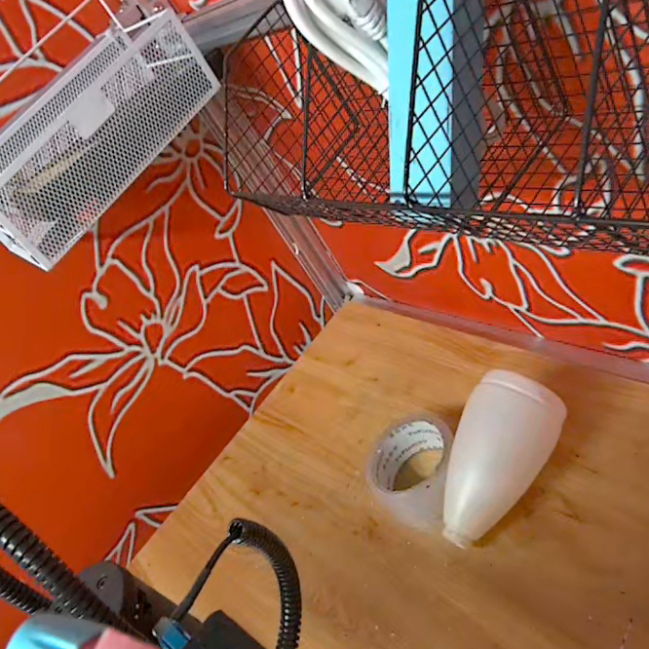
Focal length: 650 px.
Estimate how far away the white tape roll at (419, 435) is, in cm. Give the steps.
True size ≈ 10.1 cm
Opposite edges: (401, 520), (413, 418)
Size in pixels = √((413 - 401)² + (520 - 418)²) = 103 px
Depth = focal length × true size / size in pixels = 650 × 10.1 / 103 = 63.7 cm
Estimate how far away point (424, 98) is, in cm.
37.2
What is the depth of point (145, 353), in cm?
84.8
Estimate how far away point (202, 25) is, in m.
0.662
